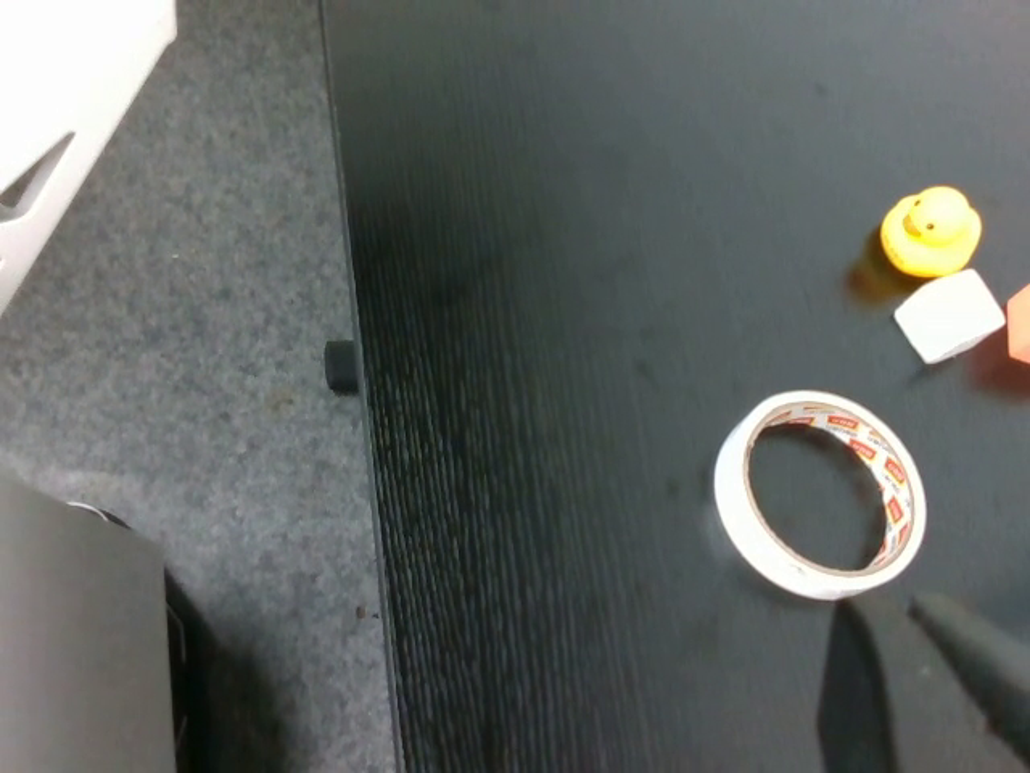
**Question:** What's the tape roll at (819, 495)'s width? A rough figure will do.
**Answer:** About 9 cm across.

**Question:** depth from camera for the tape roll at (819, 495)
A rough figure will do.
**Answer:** Close to 45 cm.

